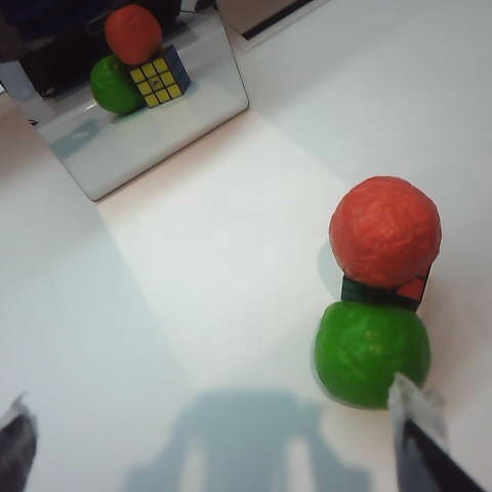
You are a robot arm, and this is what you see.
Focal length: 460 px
[request] For the cube near (162, 81), what's the left/right correction for the gripper?
[reply] 8.2 centimeters left
[request] how much do we shift the wrist sideways to center the fingers on the red fruit near (385, 233)
[reply] 8.7 centimeters right
[request] distance camera the cube near (162, 81)
[reply] about 44.1 centimeters
[request] Guess how far the red fruit near (385, 233) is from the lens.
[reply] about 28.4 centimeters
